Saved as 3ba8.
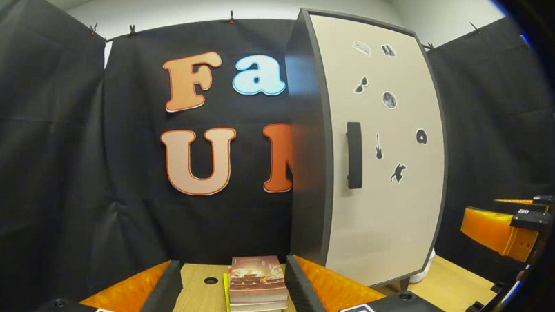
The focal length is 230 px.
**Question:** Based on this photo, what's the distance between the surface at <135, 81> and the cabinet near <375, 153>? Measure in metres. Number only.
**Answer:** 1.034

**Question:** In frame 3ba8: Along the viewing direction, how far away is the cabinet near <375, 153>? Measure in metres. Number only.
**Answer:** 0.473

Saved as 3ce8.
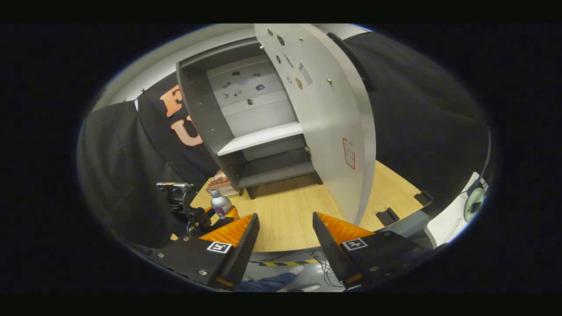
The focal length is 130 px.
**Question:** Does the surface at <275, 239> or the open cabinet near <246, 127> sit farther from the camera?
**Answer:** open cabinet near <246, 127>

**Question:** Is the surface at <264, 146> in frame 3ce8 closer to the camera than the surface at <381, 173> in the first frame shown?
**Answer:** nope

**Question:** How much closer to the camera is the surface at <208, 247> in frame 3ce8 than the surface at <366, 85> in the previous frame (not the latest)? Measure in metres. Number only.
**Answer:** 0.409

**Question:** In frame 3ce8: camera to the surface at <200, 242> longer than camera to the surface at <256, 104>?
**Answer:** nope

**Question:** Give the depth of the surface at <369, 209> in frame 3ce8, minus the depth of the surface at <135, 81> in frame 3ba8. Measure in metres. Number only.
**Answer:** -0.441

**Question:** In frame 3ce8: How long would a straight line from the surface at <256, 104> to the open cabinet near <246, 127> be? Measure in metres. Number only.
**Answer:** 0.190

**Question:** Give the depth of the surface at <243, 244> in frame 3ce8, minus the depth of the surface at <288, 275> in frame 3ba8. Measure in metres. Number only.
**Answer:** -0.052

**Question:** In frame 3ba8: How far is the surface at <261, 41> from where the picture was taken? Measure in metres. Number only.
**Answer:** 0.976

